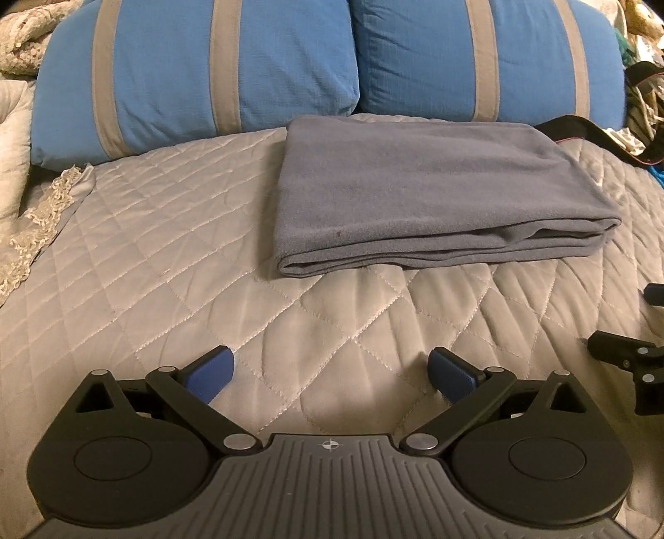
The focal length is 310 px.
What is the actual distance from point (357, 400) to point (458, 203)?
5.53 inches

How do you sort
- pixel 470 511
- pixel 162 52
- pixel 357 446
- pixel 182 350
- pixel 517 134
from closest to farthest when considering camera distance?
1. pixel 470 511
2. pixel 357 446
3. pixel 182 350
4. pixel 517 134
5. pixel 162 52

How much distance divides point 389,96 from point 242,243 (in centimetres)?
33.4

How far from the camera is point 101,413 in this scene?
0.060 meters

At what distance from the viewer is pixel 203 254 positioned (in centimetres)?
21.8

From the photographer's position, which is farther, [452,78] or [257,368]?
[452,78]

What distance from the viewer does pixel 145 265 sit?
21.6 centimetres

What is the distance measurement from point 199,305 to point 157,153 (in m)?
0.348

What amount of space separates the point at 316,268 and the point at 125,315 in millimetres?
136

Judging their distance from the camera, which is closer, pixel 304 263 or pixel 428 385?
pixel 428 385

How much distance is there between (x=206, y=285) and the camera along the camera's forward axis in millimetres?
194

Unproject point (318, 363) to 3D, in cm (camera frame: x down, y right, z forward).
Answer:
(4.1, -0.5, 14.7)

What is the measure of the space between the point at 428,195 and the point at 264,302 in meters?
0.128

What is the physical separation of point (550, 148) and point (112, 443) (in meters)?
0.383

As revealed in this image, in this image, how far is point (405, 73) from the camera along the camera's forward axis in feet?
1.203

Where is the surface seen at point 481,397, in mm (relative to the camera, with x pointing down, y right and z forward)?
(34, 44, 77)

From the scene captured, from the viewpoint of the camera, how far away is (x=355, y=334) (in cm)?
15.8

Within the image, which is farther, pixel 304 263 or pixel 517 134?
pixel 517 134

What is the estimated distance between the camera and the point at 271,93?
37.1 cm

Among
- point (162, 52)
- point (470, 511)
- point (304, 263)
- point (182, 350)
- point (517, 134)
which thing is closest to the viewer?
point (470, 511)

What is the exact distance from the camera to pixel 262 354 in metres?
0.154

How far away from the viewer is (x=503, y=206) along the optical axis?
0.183 meters

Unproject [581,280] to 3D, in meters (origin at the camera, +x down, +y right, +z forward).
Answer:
(0.001, 0.189, 0.174)
